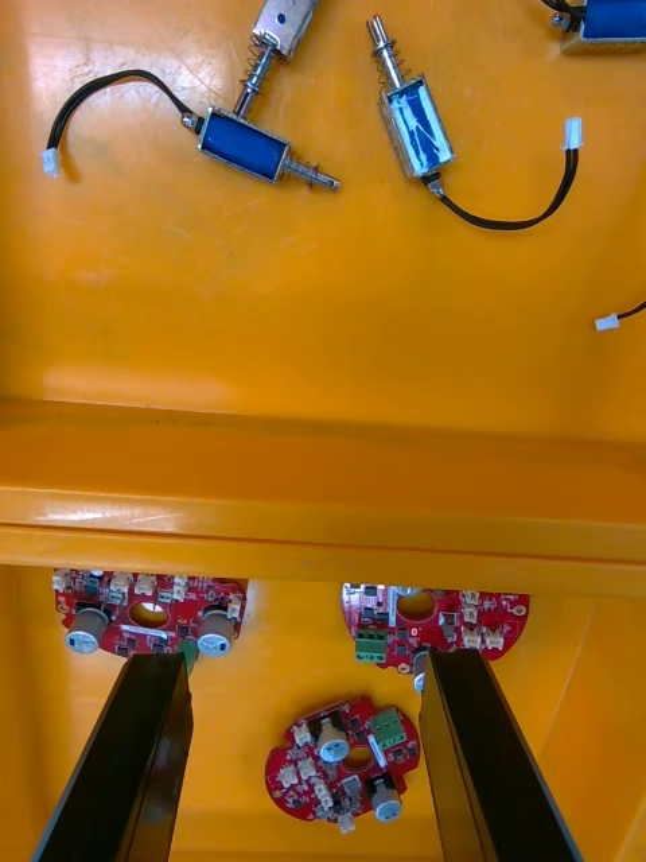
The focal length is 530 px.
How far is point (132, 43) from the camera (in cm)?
18.1
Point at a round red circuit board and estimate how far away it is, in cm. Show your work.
Position in the image: (382, 626)
Edge pixels: (348, 626), (518, 637)
Size in pixels = sqrt((518 - 348)^2 + (637 - 626)^2) = 170 px
Actual size ≈ 8.5 cm
Distance = focal length * actual size / size in pixels = 530 * 8.5 / 170 = 26.5 cm
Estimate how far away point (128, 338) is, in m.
0.219
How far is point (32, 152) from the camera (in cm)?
19.3
